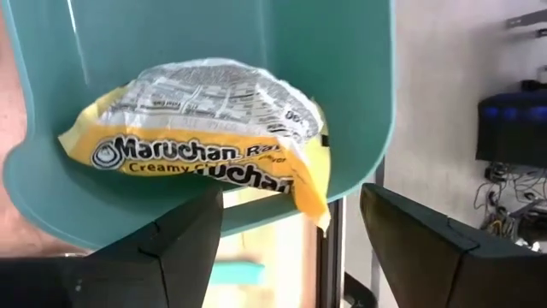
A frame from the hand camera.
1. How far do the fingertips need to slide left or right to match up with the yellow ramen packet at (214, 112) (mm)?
37 left
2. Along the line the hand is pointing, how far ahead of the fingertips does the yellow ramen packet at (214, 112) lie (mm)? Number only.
32
